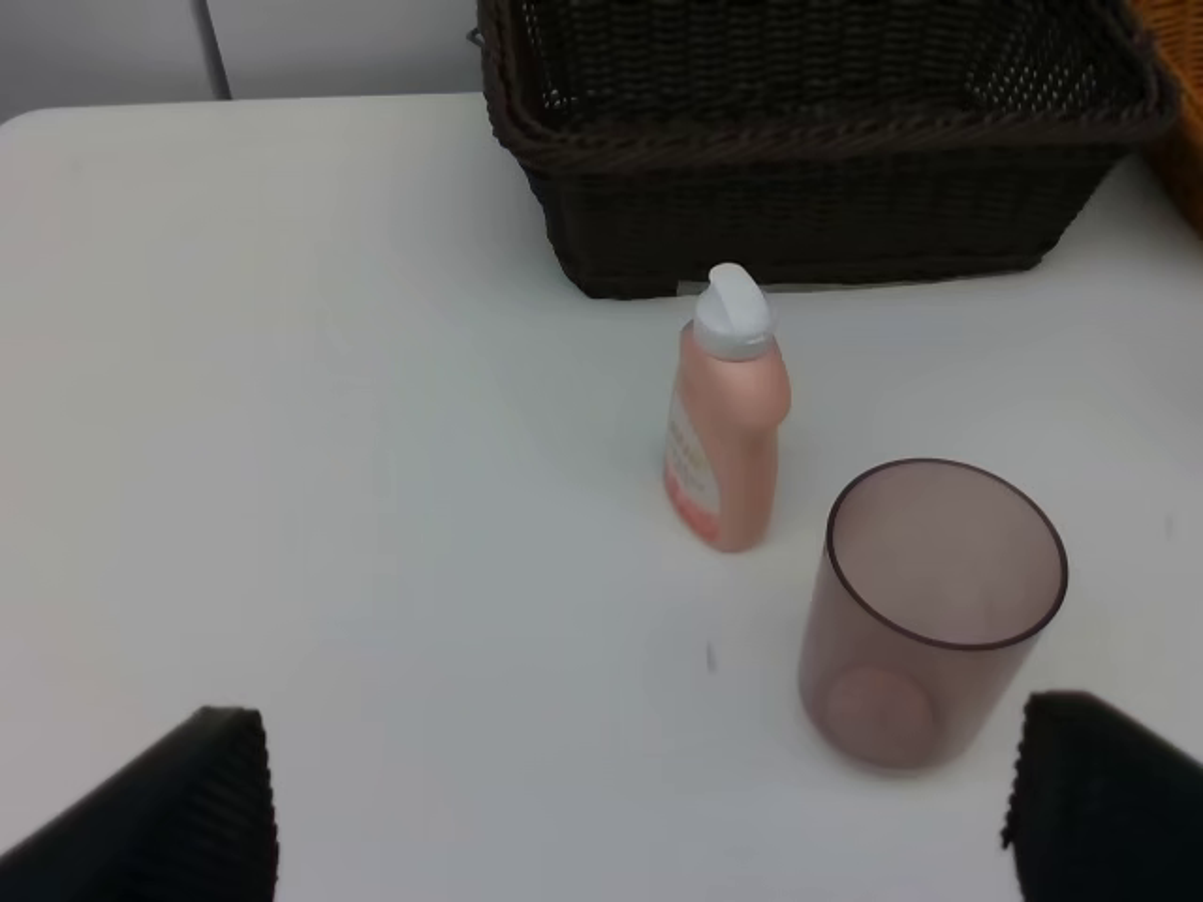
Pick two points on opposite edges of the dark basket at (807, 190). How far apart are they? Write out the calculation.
Real size ≈ 25.9 cm
Edge pixels: (510, 150), (1128, 150)
Apparent size = 1128 − 510 = 618 px
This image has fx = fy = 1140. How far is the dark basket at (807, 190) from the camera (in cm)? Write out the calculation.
Depth = focal length × real size ÷ apparent size = 1140 × 25.9 ÷ 618 = 47.8 cm
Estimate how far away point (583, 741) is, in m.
0.410
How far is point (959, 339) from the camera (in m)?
0.544
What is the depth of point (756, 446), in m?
0.418
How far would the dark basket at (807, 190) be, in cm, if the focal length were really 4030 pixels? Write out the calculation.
Depth = focal length × real size ÷ apparent size = 4030 × 25.9 ÷ 618 = 168.9 cm
